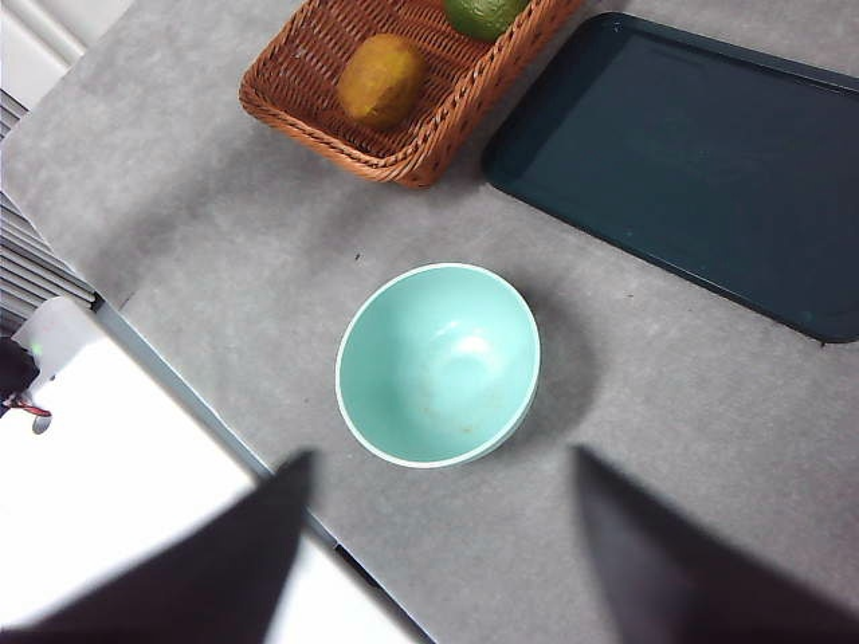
Is my hand nearer to the dark tray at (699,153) or to the mint-green bowl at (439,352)? Format: JSON
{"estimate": "mint-green bowl"}
